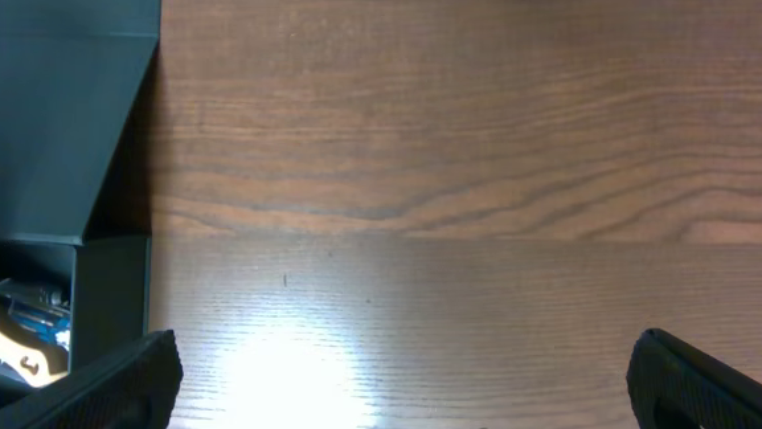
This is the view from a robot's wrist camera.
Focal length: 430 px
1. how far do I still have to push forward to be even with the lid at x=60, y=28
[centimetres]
Looks like 32.1 centimetres.
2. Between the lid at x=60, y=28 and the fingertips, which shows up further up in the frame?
In the frame, the lid at x=60, y=28 appears further up.
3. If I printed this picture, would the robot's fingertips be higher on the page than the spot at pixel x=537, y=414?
Yes.
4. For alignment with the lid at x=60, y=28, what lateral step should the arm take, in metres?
My estimate is 0.276 metres left.
